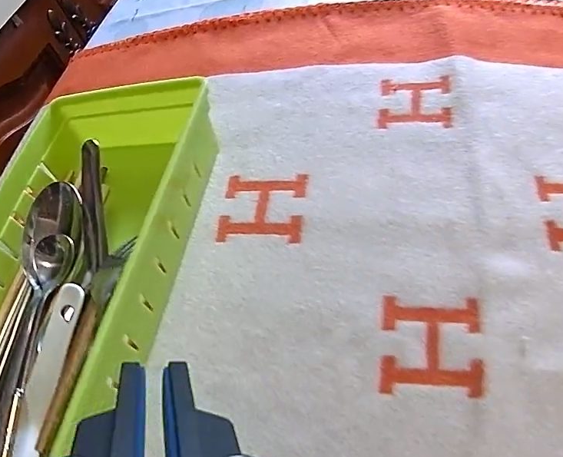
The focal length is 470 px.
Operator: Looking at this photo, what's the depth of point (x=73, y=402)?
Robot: 153 millimeters
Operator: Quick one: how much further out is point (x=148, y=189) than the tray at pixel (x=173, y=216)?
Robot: 49 millimeters
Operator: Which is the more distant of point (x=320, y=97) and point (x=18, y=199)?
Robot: Point (x=320, y=97)
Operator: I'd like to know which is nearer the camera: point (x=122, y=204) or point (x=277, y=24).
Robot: Point (x=122, y=204)
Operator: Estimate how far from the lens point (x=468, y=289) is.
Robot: 202 millimeters
